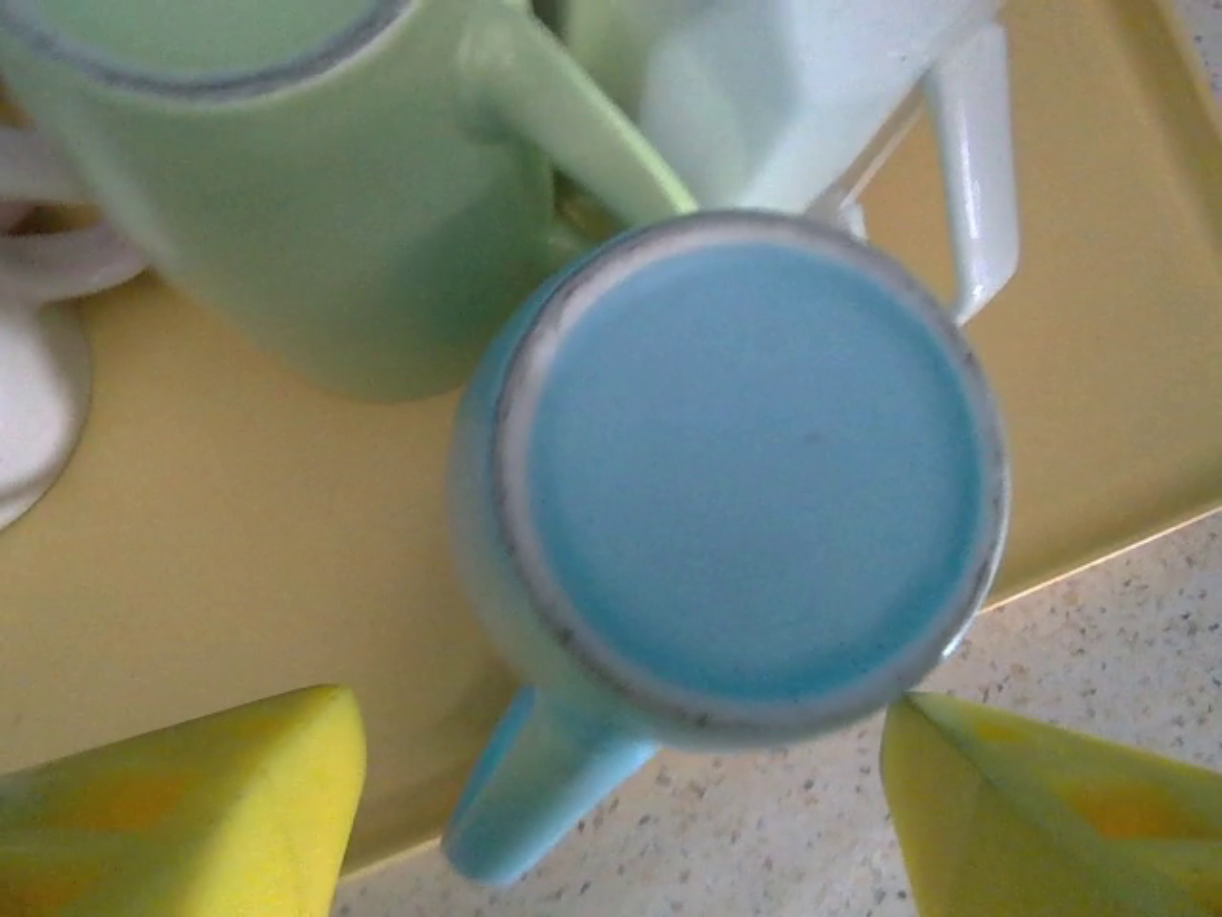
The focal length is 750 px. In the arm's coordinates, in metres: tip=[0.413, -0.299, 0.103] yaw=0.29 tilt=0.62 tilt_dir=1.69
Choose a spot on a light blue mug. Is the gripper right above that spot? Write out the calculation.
Light blue mug: pixel (732, 472)
Where the gripper would land: (621, 730)
Error right in the image: about 0.010 m
Error up in the image: about 0.030 m
Image right, in the arm's axes = (cos(yaw), sin(yaw)) = (cos(0.29), sin(0.29)) = (0.958, 0.286)
Image up, in the arm's axes = (-sin(yaw), cos(yaw)) = (-0.286, 0.958)
Move = error right * image right + error up * image up = 0.010 * (0.958, 0.286) + 0.030 * (-0.286, 0.958) = (0.001, 0.032) m
Goal = tip + move = (0.413, -0.299) + (0.001, 0.032) = (0.414, -0.267) m
Length of the move = sqrt(0.001^2 + 0.032^2) = 0.032 m
Lined up (within 0.02 m)? 0.032 >= 0.02, so no
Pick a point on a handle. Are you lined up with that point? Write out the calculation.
Handle: pixel (548, 763)
Where the gripper would land: (621, 730)
Error right in the image: about -0.008 m
Error up in the image: about -0.004 m
Image right, in the arm's axes = (cos(yaw), sin(yaw)) = (cos(0.29), sin(0.29)) = (0.958, 0.286)
Image up, in the arm's axes = (-sin(yaw), cos(yaw)) = (-0.286, 0.958)
Move = error right * image right + error up * image up = -0.008 * (0.958, 0.286) + (-0.004) * (-0.286, 0.958) = (-0.007, -0.006) m
Goal = tip + move = (0.413, -0.299) + (-0.007, -0.006) = (0.406, -0.305) m
Length of the move = sqrt((-0.007)^2 + (-0.006)^2) = 0.009 m
Lined up (within 0.02 m)? 0.009 < 0.02, so yes
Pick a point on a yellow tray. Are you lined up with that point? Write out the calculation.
Yellow tray: pixel (235, 545)
Where the gripper would land: (621, 730)
Error right in the image: about -0.080 m
Error up in the image: about 0.025 m
Image right, in the arm's axes = (cos(yaw), sin(yaw)) = (cos(0.29), sin(0.29)) = (0.958, 0.286)
Image up, in the arm's axes = (-sin(yaw), cos(yaw)) = (-0.286, 0.958)
Move = error right * image right + error up * image up = -0.080 * (0.958, 0.286) + 0.025 * (-0.286, 0.958) = (-0.084, 0.001) m
Goal = tip + move = (0.413, -0.299) + (-0.084, 0.001) = (0.329, -0.298) m
Length of the move = sqrt((-0.084)^2 + 0.001^2) = 0.084 m
Lined up (within 0.02 m)? 0.084 >= 0.02, so no
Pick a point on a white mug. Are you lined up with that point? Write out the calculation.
White mug: pixel (760, 96)
Where the gripper would land: (621, 730)
Error right in the image: about 0.023 m
Error up in the image: about 0.091 m
Image right, in the arm's axes = (cos(yaw), sin(yaw)) = (cos(0.29), sin(0.29)) = (0.958, 0.286)
Image up, in the arm's axes = (-sin(yaw), cos(yaw)) = (-0.286, 0.958)
Move = error right * image right + error up * image up = 0.023 * (0.958, 0.286) + 0.091 * (-0.286, 0.958) = (-0.004, 0.094) m
Goal = tip + move = (0.413, -0.299) + (-0.004, 0.094) = (0.409, -0.205) m
Length of the move = sqrt((-0.004)^2 + 0.094^2) = 0.094 m
Lined up (within 0.02 m)? 0.094 >= 0.02, so no
